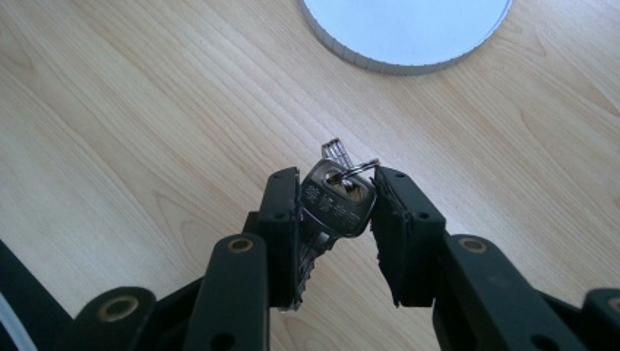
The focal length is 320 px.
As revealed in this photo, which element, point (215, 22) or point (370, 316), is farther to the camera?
point (215, 22)

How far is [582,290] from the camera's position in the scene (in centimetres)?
22.3

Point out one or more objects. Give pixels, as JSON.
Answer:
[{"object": "ring", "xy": [351, 173]}]

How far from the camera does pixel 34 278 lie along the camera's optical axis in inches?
8.83

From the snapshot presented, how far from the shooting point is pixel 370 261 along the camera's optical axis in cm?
22.5

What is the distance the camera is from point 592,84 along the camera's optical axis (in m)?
0.242

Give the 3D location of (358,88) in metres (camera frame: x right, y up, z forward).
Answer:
(0.037, 0.066, 0.241)

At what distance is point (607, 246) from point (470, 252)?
24.1 centimetres

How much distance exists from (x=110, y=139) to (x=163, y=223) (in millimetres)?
75

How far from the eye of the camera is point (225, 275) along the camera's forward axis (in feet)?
0.200

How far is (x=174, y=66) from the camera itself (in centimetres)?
24.3

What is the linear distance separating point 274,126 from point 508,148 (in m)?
0.175

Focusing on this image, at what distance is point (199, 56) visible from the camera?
9.61 inches

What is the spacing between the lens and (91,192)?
231 mm

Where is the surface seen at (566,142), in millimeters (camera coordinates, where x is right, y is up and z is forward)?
(193, 24, 236)

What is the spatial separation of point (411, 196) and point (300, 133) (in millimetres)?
160
